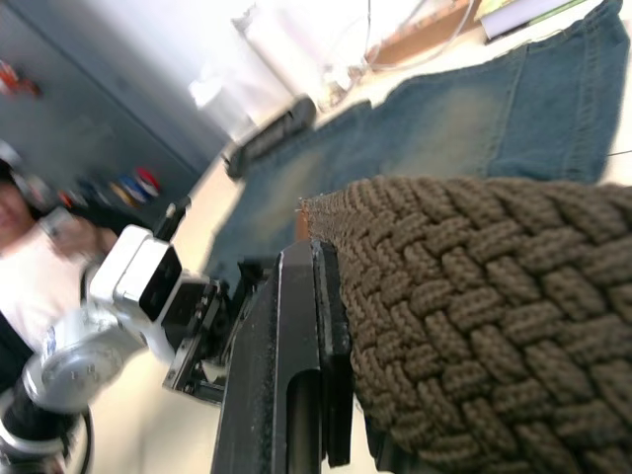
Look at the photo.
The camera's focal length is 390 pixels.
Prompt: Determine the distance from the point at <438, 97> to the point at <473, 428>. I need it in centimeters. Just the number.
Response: 44.7

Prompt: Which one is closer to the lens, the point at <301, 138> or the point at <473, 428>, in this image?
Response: point at <473, 428>

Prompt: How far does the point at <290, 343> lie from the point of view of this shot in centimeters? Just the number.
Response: 6.1

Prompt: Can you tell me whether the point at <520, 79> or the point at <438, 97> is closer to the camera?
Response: point at <520, 79>

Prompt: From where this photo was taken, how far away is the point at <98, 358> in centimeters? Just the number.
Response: 27.8

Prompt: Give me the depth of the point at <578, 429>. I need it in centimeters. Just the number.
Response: 4.9

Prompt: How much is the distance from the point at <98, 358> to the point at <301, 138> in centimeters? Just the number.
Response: 45.9

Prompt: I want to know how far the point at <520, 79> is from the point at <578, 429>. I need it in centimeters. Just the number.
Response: 40.2

